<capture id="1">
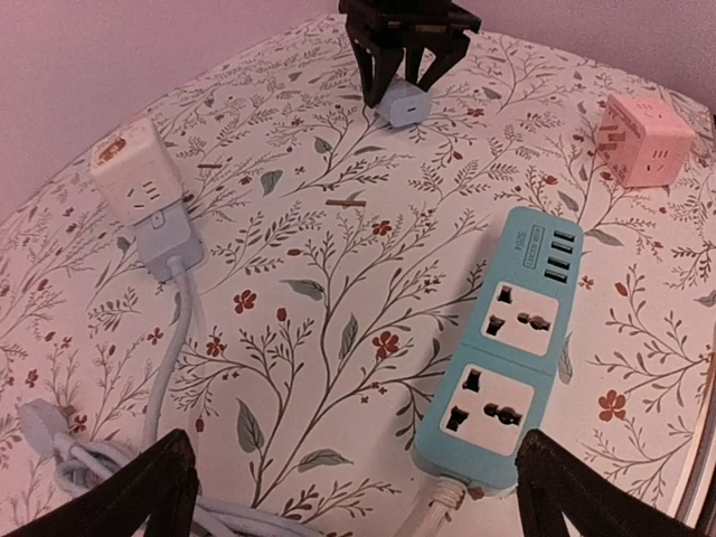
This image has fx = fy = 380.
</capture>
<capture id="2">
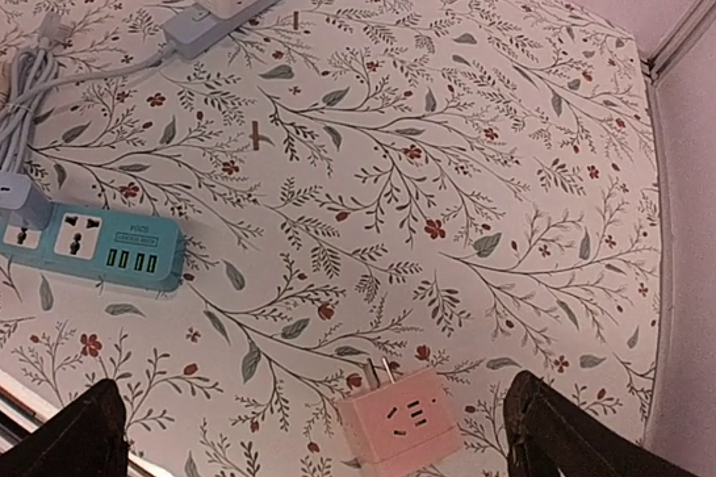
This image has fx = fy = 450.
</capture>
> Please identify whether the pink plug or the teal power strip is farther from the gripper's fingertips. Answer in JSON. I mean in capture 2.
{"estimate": "teal power strip"}
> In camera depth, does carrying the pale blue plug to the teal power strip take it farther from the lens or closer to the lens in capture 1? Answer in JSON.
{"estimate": "closer"}
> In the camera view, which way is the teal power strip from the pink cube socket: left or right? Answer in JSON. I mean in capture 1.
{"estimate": "left"}
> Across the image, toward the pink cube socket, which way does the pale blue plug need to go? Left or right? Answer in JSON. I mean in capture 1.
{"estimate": "right"}
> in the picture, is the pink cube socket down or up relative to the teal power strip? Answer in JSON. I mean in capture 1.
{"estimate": "up"}
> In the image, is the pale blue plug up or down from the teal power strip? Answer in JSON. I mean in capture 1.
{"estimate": "up"}
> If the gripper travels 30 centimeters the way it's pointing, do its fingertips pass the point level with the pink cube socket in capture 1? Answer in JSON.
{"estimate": true}
